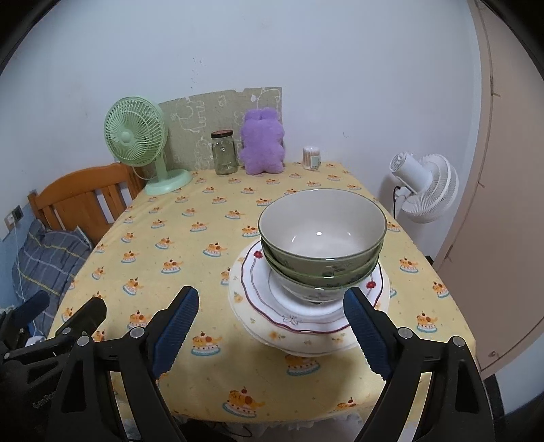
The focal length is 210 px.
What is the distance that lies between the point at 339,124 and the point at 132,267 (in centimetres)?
75.6

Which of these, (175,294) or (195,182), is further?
(195,182)

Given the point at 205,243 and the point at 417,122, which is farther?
the point at 417,122

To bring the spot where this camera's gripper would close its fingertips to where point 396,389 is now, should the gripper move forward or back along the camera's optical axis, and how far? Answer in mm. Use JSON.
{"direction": "back", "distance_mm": 86}

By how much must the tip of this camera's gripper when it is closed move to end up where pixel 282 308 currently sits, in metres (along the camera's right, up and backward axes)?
(0.012, -0.050, -0.101)

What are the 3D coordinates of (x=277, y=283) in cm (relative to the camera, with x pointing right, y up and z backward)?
(0.9, -6.5, -26.7)

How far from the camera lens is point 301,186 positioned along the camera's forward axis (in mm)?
557

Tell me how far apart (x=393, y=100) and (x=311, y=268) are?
0.819 meters

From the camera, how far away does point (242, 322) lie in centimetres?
21.0

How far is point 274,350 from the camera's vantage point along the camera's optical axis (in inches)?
8.51

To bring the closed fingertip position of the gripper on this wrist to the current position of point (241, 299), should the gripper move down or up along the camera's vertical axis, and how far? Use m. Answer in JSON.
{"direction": "down", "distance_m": 0.039}

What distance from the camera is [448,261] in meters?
0.948

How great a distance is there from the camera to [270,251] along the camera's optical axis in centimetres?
18.1

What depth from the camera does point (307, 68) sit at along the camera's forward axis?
1.737 ft

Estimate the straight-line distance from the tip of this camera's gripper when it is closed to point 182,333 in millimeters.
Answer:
63

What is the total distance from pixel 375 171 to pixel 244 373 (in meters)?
0.851

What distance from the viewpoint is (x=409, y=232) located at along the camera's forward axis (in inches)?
39.69

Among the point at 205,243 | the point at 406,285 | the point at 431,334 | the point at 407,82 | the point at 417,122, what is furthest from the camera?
the point at 417,122

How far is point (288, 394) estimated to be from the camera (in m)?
0.171

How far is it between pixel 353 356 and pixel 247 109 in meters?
0.717

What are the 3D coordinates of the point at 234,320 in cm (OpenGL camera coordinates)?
(-4.7, -11.2, -25.2)

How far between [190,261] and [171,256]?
46mm

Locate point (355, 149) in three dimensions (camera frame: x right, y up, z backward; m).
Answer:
(0.325, 0.323, -0.714)

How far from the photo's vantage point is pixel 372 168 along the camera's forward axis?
2.501ft

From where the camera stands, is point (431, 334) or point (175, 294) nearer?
point (431, 334)

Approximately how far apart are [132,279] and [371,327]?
1.212 feet

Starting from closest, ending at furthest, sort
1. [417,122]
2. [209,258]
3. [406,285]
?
[406,285], [209,258], [417,122]
